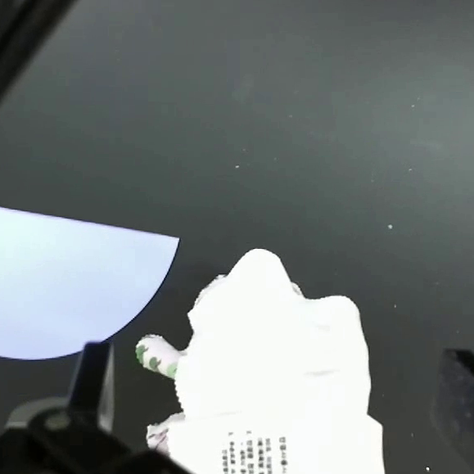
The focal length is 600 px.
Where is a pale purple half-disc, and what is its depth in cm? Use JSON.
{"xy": [24, 281], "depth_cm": 48.5}
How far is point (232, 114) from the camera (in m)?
0.447
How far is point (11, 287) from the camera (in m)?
0.487
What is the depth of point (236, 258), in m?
0.463
